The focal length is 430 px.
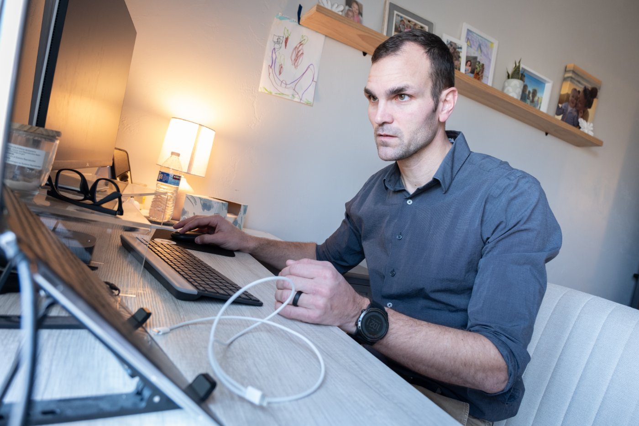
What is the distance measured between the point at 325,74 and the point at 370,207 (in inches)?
41.1

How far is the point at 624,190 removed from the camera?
3.54 meters

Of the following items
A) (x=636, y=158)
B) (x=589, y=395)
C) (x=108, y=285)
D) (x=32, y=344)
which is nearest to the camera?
(x=32, y=344)

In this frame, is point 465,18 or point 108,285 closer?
point 108,285

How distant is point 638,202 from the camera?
11.9ft

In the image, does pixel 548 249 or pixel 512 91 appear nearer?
pixel 548 249

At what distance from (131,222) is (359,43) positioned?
5.66 ft

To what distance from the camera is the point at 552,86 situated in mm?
2916

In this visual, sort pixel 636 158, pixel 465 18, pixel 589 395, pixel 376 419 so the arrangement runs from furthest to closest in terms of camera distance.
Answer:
pixel 636 158
pixel 465 18
pixel 589 395
pixel 376 419

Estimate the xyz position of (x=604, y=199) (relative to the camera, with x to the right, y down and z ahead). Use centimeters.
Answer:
(226, -11, 341)

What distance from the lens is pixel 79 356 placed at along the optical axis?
1.41 feet

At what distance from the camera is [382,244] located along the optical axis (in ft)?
3.98

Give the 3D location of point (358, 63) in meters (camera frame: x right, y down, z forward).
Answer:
(0.20, -0.75, 2.15)

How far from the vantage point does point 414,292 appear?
1.06m

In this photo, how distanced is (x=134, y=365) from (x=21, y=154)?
1.14ft

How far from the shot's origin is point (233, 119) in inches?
75.7

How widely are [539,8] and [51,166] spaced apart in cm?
310

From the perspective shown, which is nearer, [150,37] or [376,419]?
[376,419]

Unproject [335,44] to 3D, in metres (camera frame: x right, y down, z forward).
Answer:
(0.08, -0.82, 2.08)

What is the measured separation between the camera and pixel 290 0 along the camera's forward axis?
193 centimetres

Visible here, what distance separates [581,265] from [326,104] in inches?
98.4

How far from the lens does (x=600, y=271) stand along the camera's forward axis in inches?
136

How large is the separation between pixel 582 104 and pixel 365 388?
325cm
